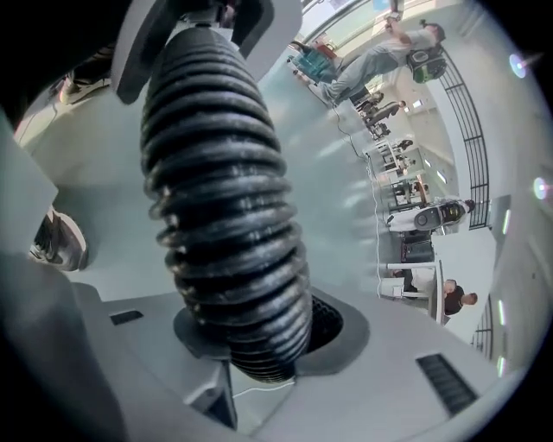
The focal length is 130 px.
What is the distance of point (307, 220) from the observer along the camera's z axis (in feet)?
1.830

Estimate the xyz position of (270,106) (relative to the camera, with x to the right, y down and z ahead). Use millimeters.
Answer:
(-23, -584, 567)

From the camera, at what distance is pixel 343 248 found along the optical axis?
712 millimetres

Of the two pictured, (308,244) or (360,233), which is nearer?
(308,244)

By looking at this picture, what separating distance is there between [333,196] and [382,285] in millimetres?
1393

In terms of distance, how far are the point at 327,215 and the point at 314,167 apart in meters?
0.266

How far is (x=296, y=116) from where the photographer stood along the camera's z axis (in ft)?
2.263

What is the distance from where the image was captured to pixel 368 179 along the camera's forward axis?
1.354 metres

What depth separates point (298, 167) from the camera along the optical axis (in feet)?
1.943

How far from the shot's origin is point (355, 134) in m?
1.561

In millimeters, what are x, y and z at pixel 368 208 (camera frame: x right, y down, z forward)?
(937, -88, 1137)

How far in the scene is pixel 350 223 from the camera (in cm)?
81.2

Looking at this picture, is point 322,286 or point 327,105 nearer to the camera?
point 322,286

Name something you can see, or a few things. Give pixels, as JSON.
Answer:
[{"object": "hose", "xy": [219, 198]}]

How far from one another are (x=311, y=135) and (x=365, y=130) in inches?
124.37

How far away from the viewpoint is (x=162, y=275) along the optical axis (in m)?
0.248

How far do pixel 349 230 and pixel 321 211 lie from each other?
1.053 feet

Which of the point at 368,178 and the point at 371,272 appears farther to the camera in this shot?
the point at 368,178
